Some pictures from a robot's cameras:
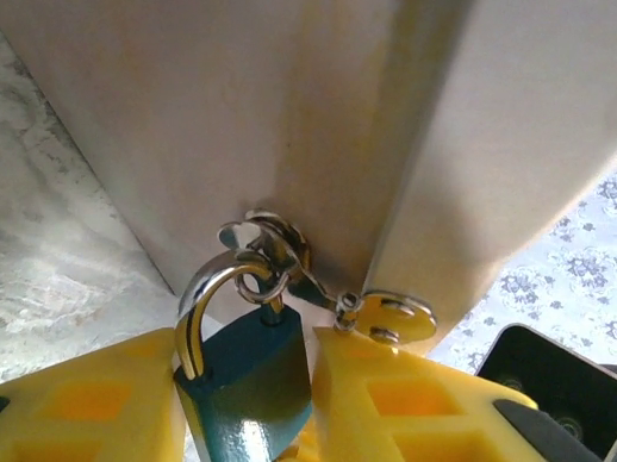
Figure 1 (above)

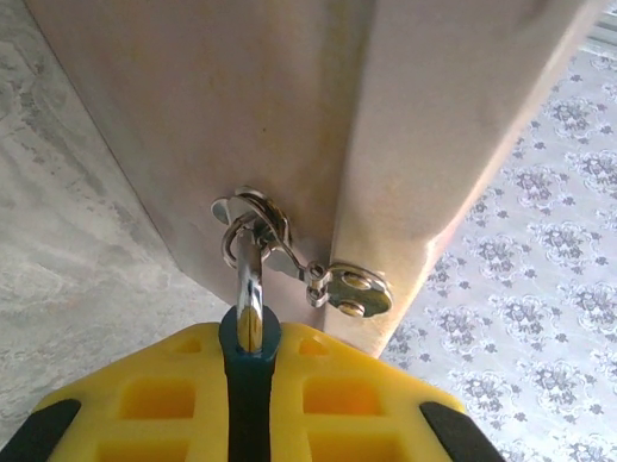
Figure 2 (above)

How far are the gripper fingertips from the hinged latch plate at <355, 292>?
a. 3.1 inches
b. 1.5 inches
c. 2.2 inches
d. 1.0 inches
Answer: d
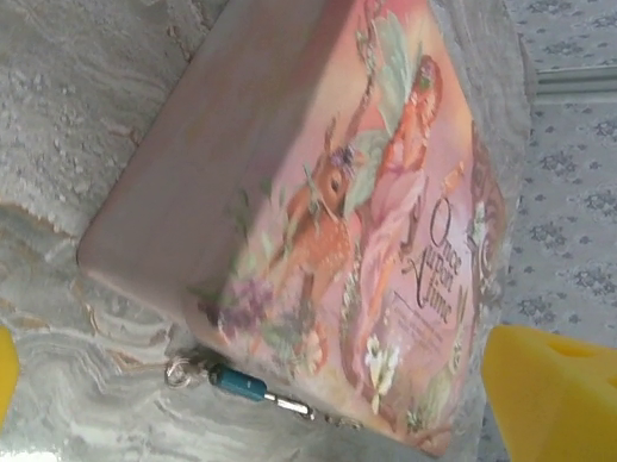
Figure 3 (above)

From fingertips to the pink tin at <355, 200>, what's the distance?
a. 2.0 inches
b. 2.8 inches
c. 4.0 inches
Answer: c
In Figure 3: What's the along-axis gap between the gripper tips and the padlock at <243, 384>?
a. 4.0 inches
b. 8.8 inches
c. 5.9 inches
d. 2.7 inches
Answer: a
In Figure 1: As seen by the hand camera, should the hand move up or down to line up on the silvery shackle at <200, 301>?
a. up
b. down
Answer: a
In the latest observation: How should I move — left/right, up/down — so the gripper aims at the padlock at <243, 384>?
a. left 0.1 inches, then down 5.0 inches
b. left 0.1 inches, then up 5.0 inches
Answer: a
